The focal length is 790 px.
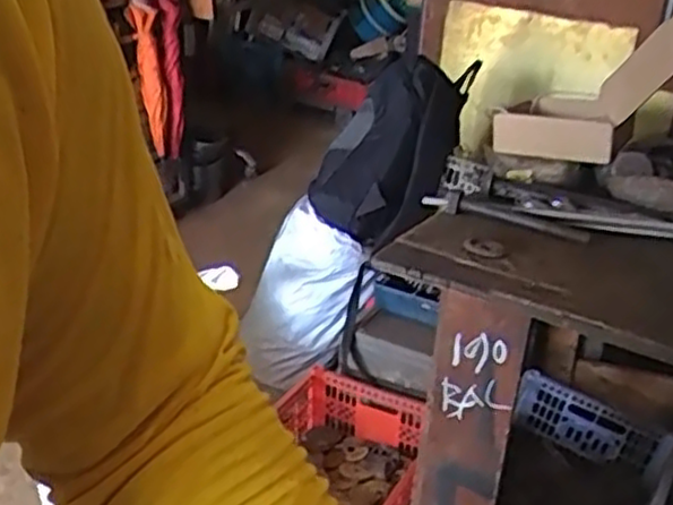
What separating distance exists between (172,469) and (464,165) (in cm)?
132.6

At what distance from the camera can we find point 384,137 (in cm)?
158.4

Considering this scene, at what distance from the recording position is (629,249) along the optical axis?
119.4cm

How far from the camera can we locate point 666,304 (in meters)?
1.132

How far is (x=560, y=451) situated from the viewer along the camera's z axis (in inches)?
63.11

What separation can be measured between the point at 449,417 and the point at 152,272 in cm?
85.7

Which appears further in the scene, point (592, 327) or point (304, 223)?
point (304, 223)

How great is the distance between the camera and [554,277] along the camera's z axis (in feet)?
3.213

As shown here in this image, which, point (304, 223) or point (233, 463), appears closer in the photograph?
point (233, 463)

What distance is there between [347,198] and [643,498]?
0.803 meters

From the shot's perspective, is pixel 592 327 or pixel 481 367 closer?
pixel 592 327

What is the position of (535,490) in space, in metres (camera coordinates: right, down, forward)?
(0.367, 0.439, 1.462)

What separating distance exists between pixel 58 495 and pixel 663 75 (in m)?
1.101

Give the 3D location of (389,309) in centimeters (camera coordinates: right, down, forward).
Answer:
(11.0, 11.8, 163.6)

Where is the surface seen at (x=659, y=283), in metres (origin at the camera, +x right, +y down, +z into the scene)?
(0.468, 0.045, 1.145)

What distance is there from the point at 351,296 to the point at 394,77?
0.449 metres

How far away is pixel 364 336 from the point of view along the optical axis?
1.607 meters

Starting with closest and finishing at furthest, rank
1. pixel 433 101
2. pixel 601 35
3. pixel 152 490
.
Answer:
pixel 152 490 → pixel 433 101 → pixel 601 35

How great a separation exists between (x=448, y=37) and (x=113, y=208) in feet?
5.788

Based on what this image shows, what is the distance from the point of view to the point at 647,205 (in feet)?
4.035

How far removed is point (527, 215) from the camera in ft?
3.911

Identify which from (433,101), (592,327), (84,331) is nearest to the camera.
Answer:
(84,331)

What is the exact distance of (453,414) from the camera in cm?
109.7
